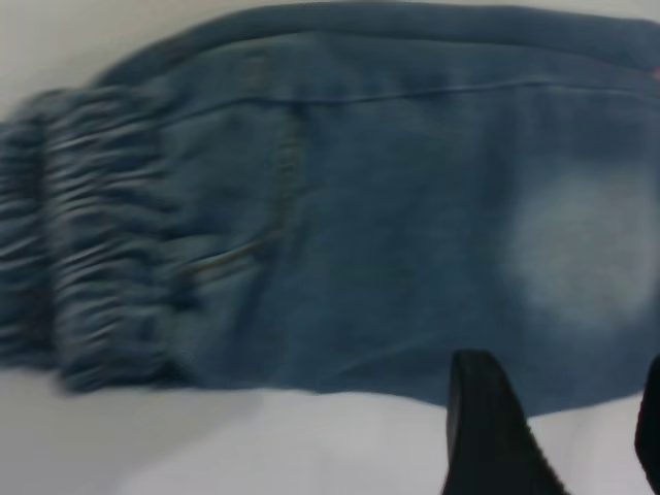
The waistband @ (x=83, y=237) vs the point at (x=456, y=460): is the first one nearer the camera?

No.

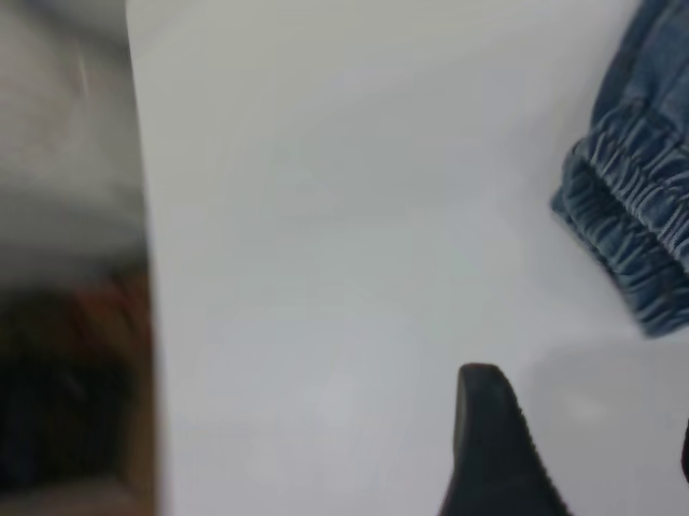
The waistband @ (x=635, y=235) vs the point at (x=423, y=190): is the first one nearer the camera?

Yes.

